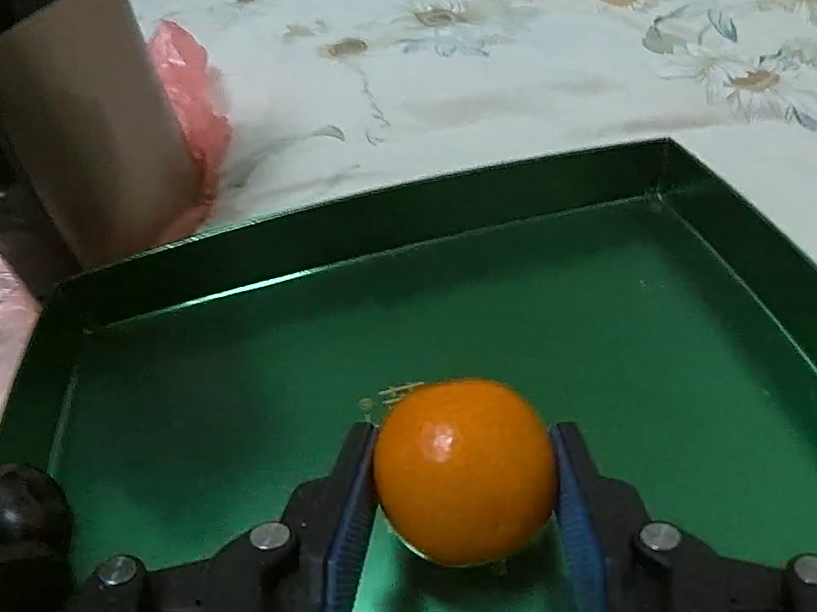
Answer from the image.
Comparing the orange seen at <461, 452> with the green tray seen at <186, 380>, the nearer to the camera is the orange.
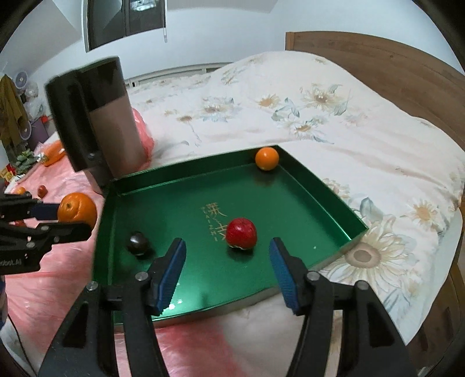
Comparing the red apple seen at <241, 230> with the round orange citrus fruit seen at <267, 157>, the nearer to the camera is the red apple.
